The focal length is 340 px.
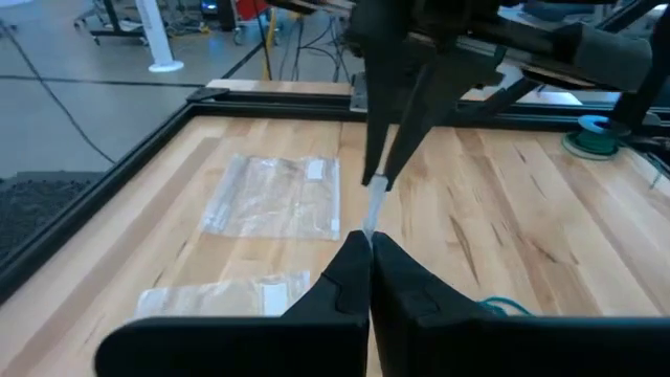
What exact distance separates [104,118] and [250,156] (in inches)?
90.84

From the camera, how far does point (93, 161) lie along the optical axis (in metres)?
1.824

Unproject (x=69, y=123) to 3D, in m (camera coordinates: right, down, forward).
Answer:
(-1.766, -0.452, 2.210)

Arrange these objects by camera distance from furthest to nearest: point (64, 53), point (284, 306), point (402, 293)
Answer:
point (64, 53), point (284, 306), point (402, 293)

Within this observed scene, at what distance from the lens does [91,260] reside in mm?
344

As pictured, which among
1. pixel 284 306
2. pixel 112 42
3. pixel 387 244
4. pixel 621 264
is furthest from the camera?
pixel 112 42

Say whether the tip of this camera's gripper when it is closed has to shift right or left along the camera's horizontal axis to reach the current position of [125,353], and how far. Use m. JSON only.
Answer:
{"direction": "left", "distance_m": 0.032}

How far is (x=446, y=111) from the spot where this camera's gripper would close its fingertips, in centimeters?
8.9

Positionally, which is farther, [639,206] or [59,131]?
[59,131]

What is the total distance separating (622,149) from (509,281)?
1.197 ft

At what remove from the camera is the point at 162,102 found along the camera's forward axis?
2.473 meters

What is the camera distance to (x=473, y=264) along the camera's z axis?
0.338m

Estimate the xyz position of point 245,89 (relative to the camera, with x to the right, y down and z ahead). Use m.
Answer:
(-0.188, -0.208, 0.691)

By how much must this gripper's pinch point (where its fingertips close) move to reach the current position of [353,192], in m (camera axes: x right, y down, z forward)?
(0.010, -0.019, 0.321)

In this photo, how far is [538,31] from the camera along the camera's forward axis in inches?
6.12

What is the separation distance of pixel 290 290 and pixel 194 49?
390.1 centimetres

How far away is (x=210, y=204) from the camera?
16.26 inches

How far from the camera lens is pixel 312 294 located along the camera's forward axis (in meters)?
0.065

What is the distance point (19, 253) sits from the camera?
33.2cm

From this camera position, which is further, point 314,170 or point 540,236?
point 314,170

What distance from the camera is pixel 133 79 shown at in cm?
286.3

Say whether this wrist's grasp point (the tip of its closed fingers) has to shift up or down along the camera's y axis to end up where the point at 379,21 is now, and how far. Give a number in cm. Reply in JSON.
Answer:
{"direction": "up", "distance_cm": 9.4}

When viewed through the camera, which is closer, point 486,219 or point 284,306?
point 284,306

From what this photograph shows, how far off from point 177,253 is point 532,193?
0.425m

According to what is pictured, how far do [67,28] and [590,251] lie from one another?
542.4 cm

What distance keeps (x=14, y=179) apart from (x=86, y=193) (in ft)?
1.629

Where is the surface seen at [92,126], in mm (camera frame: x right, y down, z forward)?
(-1582, -423, 2167)
